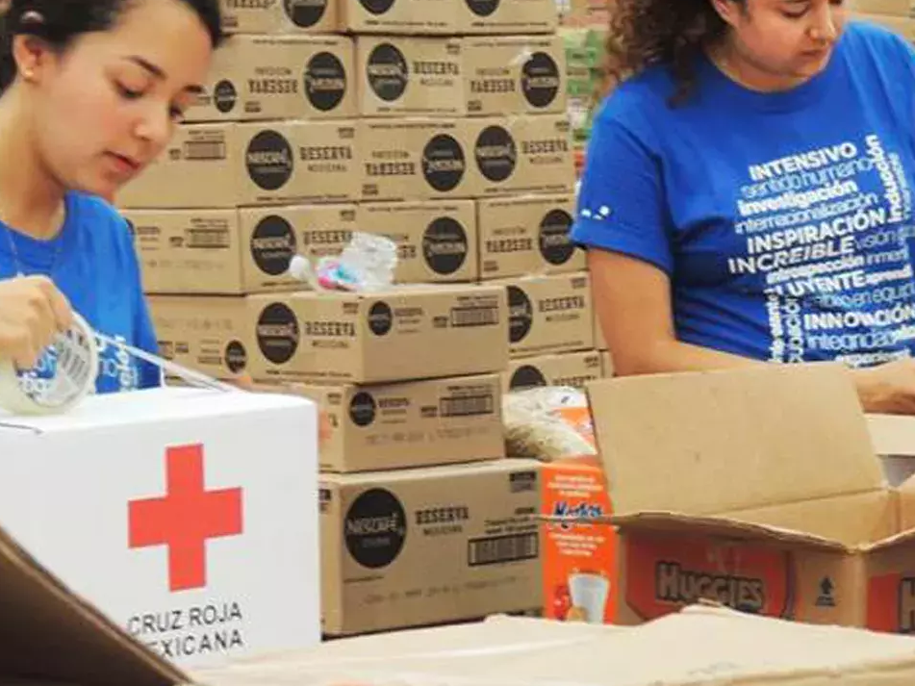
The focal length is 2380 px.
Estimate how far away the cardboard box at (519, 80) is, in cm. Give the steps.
Edge pixels: (461, 71), (566, 71)
Real span ~ 26.8 cm
Apparent span = 566 - 461 = 105 px
Distance from the camera = focal length * real span / apparent span = 2380 * 26.8 / 105 = 607.5 cm
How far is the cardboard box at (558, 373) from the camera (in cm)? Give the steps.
Edge pixels: (507, 376), (608, 366)
Real span ~ 25.9 cm
Apparent span = sqrt((608 - 507)**2 + (376 - 366)**2) = 101 px
Distance from the camera = focal length * real span / apparent span = 2380 * 25.9 / 101 = 610.3 cm
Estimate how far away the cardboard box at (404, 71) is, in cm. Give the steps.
Edge pixels: (357, 78), (465, 78)
Real span ~ 26.5 cm
Apparent span = 465 - 357 = 108 px
Distance from the camera = focal length * real span / apparent span = 2380 * 26.5 / 108 = 584.0 cm
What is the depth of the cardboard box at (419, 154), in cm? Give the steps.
Edge pixels: (357, 157), (470, 157)
Real span ~ 27.4 cm
Apparent span = 470 - 357 = 113 px
Distance from the camera = focal length * real span / apparent span = 2380 * 27.4 / 113 = 577.1 cm
